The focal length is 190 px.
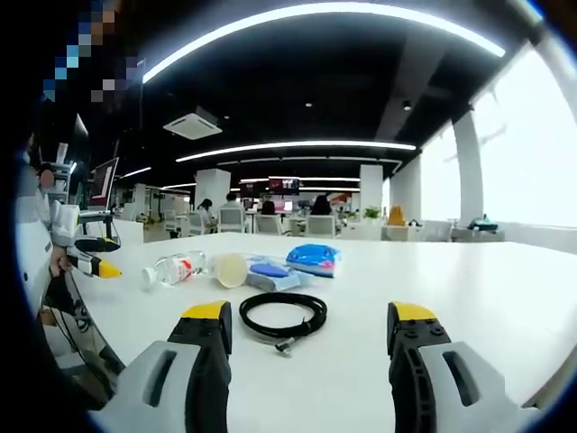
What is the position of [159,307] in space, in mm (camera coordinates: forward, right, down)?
(228, -252, 147)

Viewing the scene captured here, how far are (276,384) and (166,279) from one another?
1.085 feet

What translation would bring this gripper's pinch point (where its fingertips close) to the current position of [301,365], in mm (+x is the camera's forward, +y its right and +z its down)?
(38, -18, 103)

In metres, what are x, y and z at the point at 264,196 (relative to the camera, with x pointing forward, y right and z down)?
(3.788, -0.863, -0.487)

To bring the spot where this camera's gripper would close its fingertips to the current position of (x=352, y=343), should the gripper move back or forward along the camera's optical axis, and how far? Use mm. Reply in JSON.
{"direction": "forward", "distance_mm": 80}

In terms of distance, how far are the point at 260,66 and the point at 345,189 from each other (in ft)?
12.44

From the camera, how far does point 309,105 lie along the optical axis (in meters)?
2.91

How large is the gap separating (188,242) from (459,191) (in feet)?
10.53

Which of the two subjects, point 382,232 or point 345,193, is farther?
point 345,193

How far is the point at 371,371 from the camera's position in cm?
15.0

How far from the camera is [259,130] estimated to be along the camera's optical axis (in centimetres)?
374.3

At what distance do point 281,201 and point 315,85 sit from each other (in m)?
2.25

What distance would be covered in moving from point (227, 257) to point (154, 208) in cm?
583.4

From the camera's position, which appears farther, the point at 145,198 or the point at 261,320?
the point at 145,198

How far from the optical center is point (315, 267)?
0.47 meters

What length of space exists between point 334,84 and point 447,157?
2.18 meters

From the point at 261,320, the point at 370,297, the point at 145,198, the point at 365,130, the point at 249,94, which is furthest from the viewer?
the point at 145,198

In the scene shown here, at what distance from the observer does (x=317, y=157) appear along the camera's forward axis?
4813 mm

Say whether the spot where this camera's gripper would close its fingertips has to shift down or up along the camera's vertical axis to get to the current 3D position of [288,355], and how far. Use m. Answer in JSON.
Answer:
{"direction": "down", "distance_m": 0.102}

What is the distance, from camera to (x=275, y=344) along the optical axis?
0.20 m

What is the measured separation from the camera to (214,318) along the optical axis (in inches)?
3.20

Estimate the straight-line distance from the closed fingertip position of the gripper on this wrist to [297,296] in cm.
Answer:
21.1

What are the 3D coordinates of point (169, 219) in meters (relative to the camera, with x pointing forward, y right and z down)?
(4.150, -3.652, -0.021)

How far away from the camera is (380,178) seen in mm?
4877

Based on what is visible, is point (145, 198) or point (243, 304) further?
point (145, 198)

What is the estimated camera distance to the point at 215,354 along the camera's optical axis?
59mm

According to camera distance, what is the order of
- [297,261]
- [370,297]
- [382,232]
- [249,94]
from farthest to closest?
[382,232] → [249,94] → [297,261] → [370,297]
